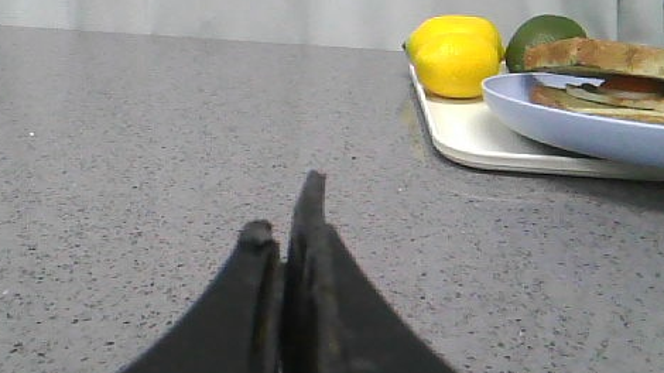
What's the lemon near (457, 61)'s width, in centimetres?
Side to side, the width of the lemon near (457, 61) is about 7.1 cm.
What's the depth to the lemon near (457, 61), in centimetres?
From the lens, the lemon near (457, 61) is about 57.3 cm away.
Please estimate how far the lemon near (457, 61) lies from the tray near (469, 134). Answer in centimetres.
The straight-line distance between the lemon near (457, 61) and the tray near (469, 134) is 8.3 cm.
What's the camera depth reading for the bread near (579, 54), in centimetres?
From the lens, the bread near (579, 54) is about 44.7 cm away.
